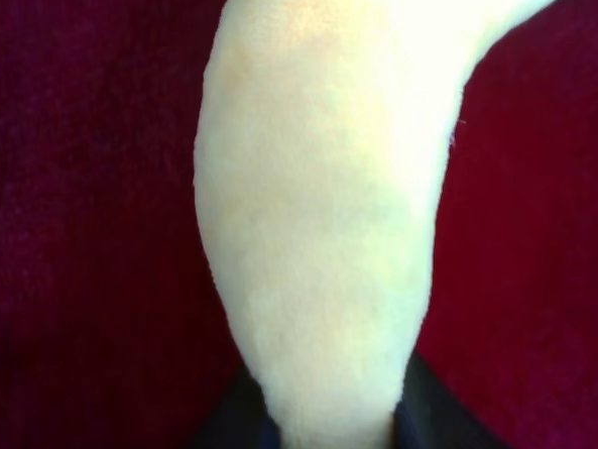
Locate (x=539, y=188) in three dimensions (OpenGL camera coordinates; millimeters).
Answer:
(58, 9, -148)

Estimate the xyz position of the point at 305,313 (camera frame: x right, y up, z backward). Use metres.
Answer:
(0.001, -0.013, -0.090)

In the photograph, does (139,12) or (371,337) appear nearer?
(371,337)

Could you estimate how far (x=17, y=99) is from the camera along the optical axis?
5.03 inches

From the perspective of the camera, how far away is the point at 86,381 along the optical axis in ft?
0.440

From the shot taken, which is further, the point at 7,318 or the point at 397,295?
the point at 7,318

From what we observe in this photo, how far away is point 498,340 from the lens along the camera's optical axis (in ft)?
0.491

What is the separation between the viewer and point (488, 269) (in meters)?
0.148

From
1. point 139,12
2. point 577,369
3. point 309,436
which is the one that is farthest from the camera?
point 577,369

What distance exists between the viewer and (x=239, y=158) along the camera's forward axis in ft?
0.312

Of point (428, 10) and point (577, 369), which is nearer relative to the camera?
point (428, 10)

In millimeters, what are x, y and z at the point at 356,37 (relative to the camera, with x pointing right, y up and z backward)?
(9, 29, -95)

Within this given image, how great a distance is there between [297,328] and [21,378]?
0.074 metres

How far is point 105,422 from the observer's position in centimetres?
13.5

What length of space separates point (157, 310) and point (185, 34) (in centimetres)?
5.9

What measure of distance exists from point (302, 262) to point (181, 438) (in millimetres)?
29

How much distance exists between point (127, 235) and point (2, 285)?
1.06 inches

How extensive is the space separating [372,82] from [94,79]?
0.065 meters

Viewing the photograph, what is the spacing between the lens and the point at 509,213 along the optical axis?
0.485 ft

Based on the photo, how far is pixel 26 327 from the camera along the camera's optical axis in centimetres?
13.2

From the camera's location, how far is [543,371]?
15.1cm

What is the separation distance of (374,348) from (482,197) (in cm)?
7.0

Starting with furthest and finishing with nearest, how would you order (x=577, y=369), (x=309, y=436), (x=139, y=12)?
(x=577, y=369), (x=139, y=12), (x=309, y=436)
